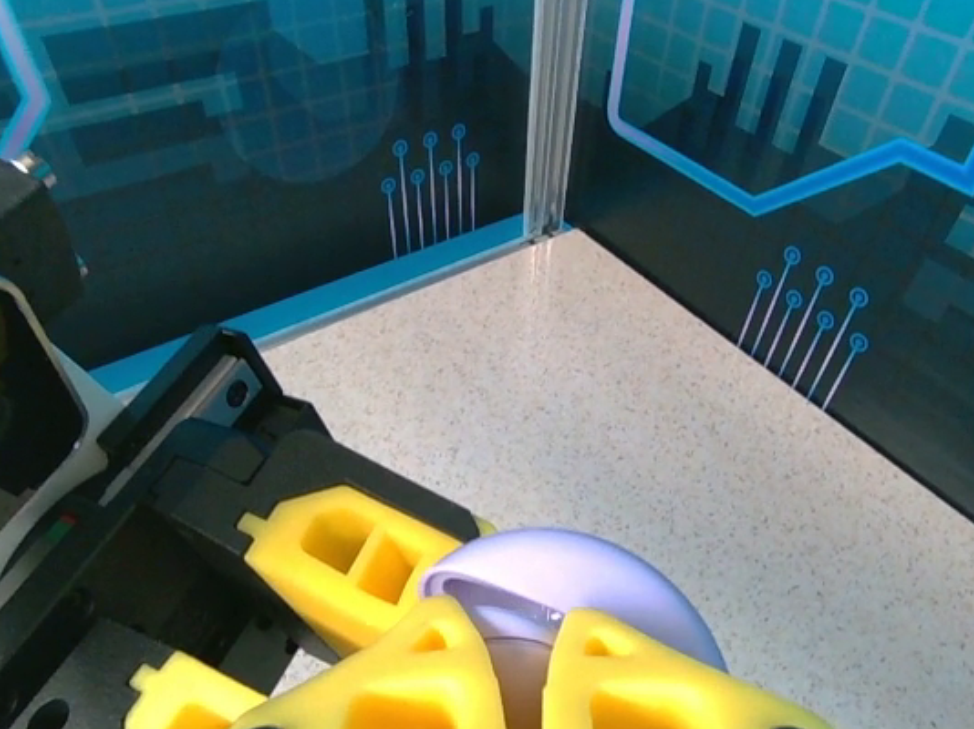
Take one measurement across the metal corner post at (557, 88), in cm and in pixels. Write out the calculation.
Real size ≈ 5.2 cm
Edge pixels: (531, 87), (577, 90)
Size in the image = √((577 - 531)² + (90 - 87)²) = 46 px
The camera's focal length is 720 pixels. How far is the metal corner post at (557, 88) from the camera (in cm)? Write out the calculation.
Depth = focal length × real size / size in the image = 720 × 5.2 / 46 = 81.4 cm
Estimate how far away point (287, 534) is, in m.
0.12
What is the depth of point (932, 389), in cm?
60.1
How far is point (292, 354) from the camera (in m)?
0.72
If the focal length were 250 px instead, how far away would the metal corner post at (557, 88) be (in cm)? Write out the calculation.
Depth = focal length × real size / size in the image = 250 × 5.2 / 46 = 28.3 cm
